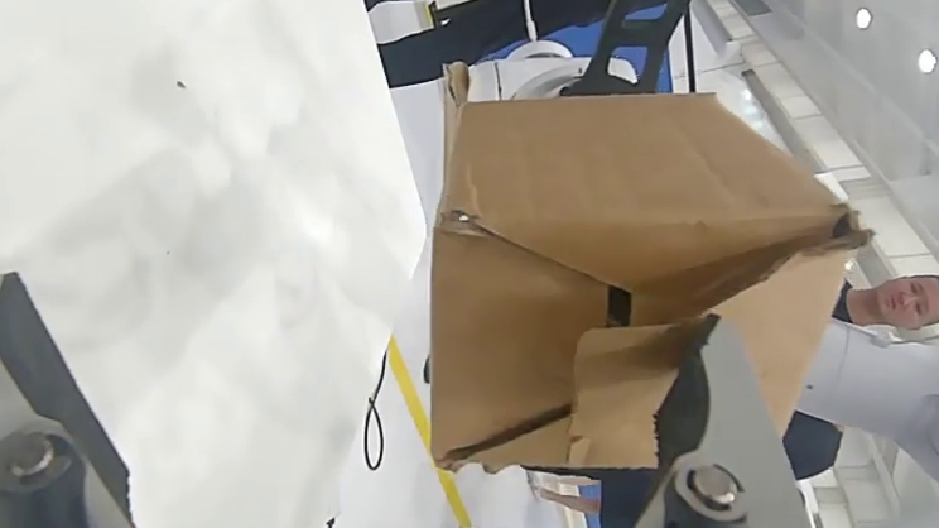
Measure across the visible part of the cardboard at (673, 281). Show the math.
True size ≈ 8.7 cm
Edge pixels: (432, 264), (836, 294)
Size in pixels = √((836 - 432)² + (294 - 264)²) = 405 px
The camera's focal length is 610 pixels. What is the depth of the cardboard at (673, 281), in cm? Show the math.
Distance from the camera = focal length × true size / size in pixels = 610 × 8.7 / 405 = 13.1 cm
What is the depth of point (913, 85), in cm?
454.6
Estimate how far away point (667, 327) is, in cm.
12.8
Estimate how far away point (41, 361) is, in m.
0.091
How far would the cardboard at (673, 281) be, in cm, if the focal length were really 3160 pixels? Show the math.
Distance from the camera = focal length × true size / size in pixels = 3160 × 8.7 / 405 = 67.9 cm
